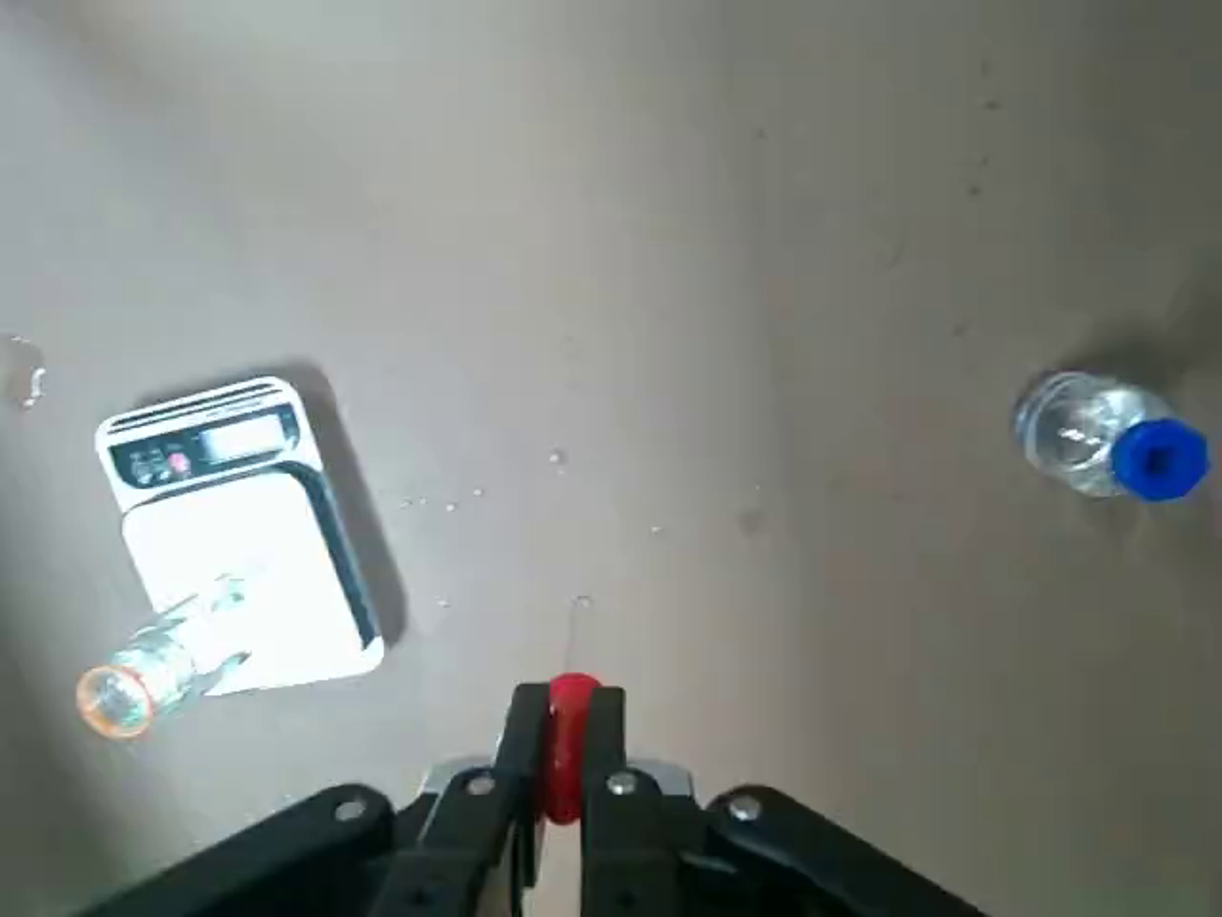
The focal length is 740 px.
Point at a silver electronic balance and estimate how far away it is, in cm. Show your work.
Location: (218, 476)
Opposite edges: (189, 395), (285, 685)
Size in the image = √((285 - 189)² + (685 - 395)²) = 305 px
Real size ≈ 19.9 cm
Depth = focal length × real size / size in the image = 740 × 19.9 / 305 = 48.3 cm
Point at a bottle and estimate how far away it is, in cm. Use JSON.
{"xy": [1100, 434], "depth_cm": 34.2}
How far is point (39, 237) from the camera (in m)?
0.467
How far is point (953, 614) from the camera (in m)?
0.458
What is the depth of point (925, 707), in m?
0.476
